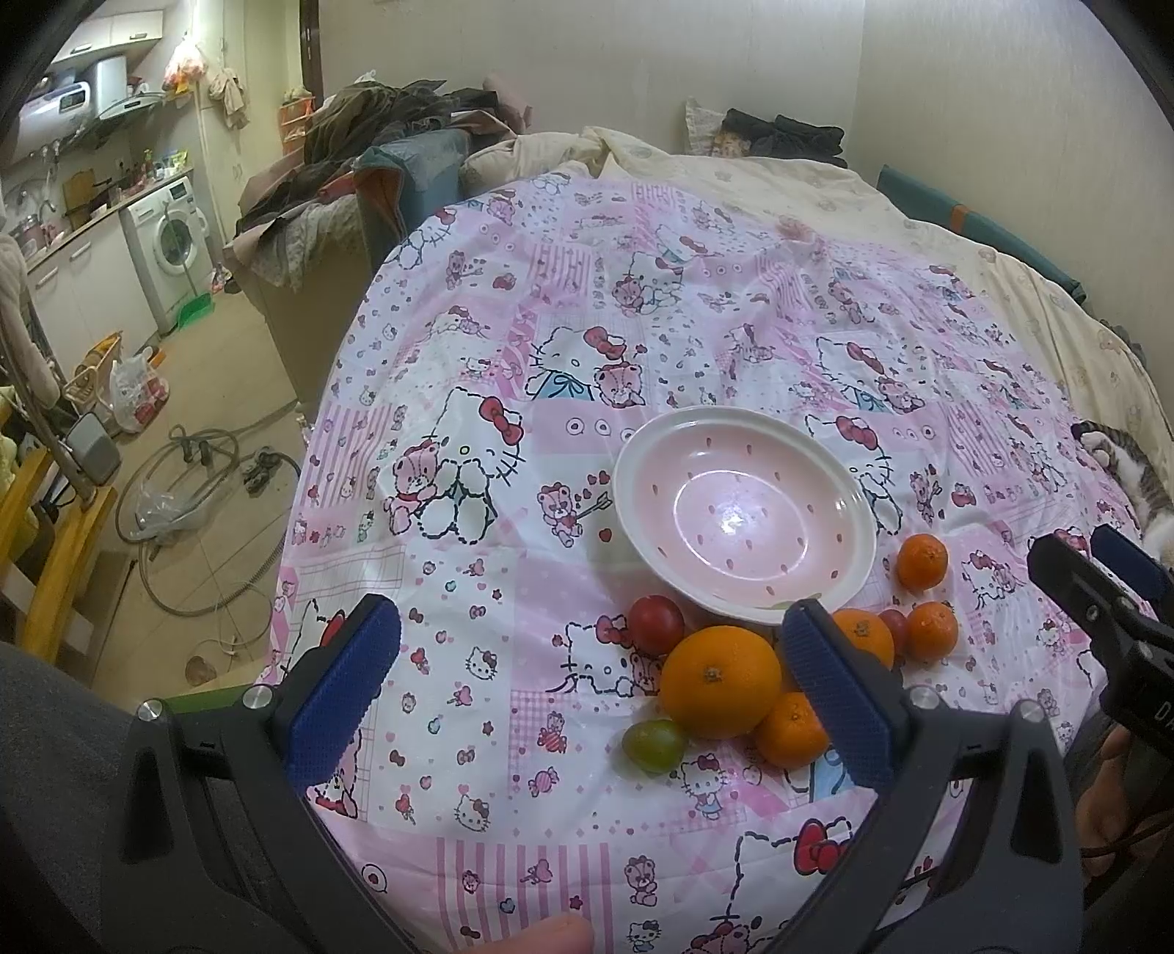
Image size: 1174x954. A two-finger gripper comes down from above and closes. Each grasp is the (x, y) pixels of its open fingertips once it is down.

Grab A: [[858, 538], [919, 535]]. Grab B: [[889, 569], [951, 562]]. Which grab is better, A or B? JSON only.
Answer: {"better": "B", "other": "slips"}

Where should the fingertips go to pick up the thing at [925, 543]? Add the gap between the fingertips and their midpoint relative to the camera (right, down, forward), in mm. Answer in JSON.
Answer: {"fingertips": [[888, 553], [951, 569]], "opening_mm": 69, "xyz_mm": [253, 69, 272]}

